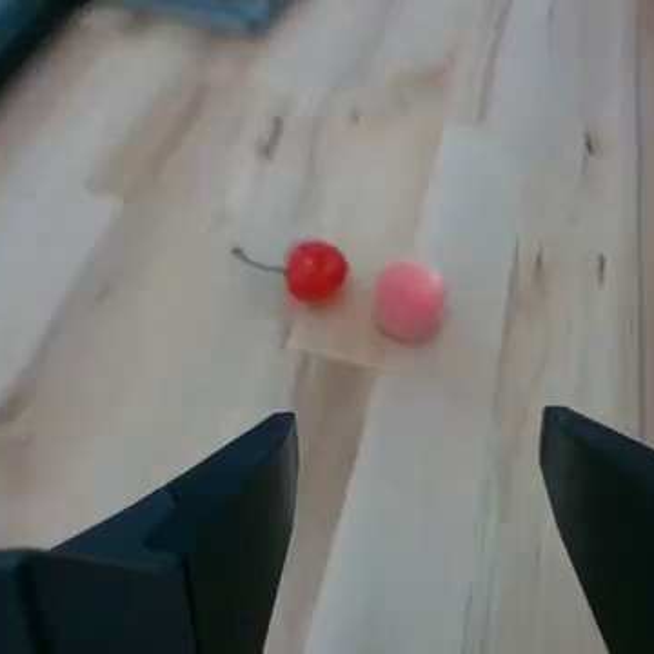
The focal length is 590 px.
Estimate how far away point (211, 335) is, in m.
0.232
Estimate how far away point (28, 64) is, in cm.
31.9
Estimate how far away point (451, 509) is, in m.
0.198
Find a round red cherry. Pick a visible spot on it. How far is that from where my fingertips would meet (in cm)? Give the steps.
Where the fingertips would meet: at (416, 436), depth ≈ 11.0 cm
Round red cherry: at (313, 271), depth ≈ 22.9 cm
Ahead = object depth − fingertip depth = 22.9 − 11.0 = 11.9 cm
Right of the fingertips ≈ -2.9 cm
Down from the fingertips ≈ -4.3 cm
Total distance = √(ahead² + right² + down²) = √(11.9² + (-2.9)² + (-4.3)²) = 13.0 cm
